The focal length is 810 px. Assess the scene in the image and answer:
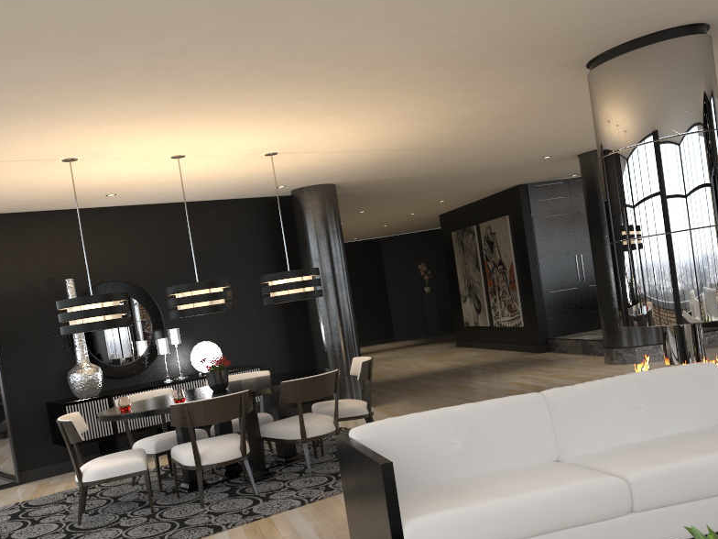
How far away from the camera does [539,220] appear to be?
13234mm

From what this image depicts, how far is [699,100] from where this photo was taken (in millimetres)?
5199

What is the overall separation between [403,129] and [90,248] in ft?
12.2

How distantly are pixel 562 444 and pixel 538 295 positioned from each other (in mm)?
9540

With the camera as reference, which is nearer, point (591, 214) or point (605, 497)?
point (605, 497)

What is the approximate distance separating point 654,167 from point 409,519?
10.6 ft

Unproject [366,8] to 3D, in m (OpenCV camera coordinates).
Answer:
(0.03, -1.24, 3.98)

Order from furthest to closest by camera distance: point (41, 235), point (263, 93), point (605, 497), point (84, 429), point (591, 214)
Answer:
point (591, 214) > point (41, 235) > point (84, 429) > point (263, 93) > point (605, 497)

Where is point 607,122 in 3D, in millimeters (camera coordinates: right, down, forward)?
(1665, -978, 5598)

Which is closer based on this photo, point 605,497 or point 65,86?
point 605,497

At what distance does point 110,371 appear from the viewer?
854 cm

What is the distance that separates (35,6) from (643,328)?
8656 millimetres

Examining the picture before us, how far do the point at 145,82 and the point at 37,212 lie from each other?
4341 mm

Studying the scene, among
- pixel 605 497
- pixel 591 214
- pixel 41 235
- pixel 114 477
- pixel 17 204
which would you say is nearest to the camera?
pixel 605 497

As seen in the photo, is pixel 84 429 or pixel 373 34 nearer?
pixel 373 34

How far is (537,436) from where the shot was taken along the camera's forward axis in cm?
380

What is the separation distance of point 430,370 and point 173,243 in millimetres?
5305

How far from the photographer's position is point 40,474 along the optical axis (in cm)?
798

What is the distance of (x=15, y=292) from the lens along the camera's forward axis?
26.6 feet

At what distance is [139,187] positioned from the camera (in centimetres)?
791

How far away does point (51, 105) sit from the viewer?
4711 mm

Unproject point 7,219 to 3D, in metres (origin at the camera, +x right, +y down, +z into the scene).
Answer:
(-3.57, -0.51, 8.14)

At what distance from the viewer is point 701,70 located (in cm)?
521
